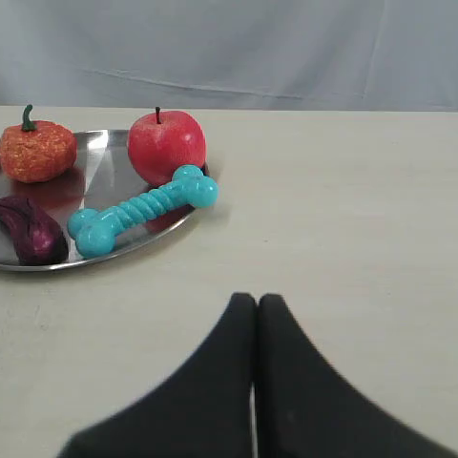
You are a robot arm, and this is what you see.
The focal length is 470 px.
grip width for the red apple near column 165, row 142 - 3.1 in
